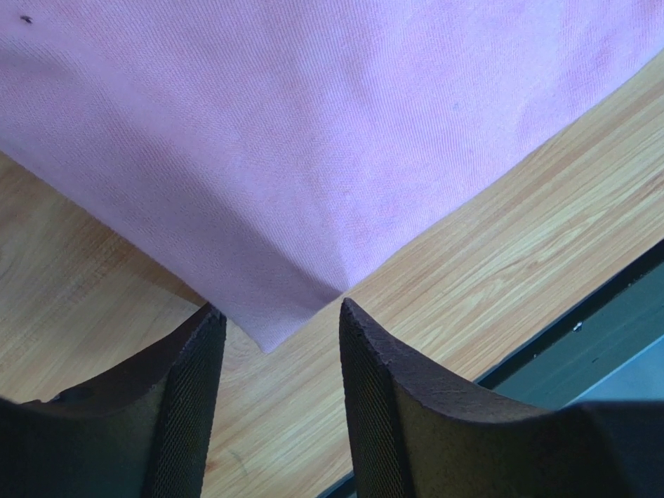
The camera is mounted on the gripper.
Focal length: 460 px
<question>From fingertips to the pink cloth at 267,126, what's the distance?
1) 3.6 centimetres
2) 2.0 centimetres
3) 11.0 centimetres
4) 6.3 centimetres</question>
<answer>4</answer>
